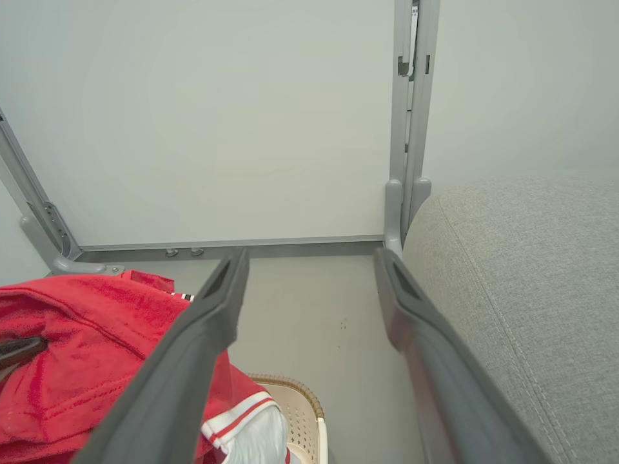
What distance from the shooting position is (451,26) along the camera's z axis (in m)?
0.601

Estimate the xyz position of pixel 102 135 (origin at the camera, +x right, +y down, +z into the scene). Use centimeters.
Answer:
(-51.4, -24.1, 75.8)

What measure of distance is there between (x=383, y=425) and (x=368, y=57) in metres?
0.682

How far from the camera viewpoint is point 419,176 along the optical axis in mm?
763

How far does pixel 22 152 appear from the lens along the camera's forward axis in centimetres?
79.3

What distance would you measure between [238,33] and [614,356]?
733 millimetres

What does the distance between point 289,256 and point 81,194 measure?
2.011 feet

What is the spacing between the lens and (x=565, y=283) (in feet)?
0.922

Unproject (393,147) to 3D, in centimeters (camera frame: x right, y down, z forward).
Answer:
(19.2, -19.4, 73.3)

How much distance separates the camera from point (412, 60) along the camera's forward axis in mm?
641

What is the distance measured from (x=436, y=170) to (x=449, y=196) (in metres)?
0.308

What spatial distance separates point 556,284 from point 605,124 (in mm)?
629

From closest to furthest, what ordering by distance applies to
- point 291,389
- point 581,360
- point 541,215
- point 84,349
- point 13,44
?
point 84,349, point 581,360, point 541,215, point 291,389, point 13,44

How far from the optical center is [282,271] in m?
0.886

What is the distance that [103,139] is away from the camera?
0.763m

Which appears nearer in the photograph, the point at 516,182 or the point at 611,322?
the point at 611,322

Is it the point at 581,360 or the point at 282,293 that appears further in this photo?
the point at 282,293

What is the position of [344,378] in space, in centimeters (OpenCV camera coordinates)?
(6.5, 27.7, 59.8)

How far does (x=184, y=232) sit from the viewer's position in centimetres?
90.1

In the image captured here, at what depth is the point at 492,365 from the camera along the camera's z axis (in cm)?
26.6

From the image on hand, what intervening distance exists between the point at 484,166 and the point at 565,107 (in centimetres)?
18.7

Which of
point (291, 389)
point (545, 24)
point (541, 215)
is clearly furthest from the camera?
point (545, 24)

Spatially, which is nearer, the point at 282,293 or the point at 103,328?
the point at 103,328
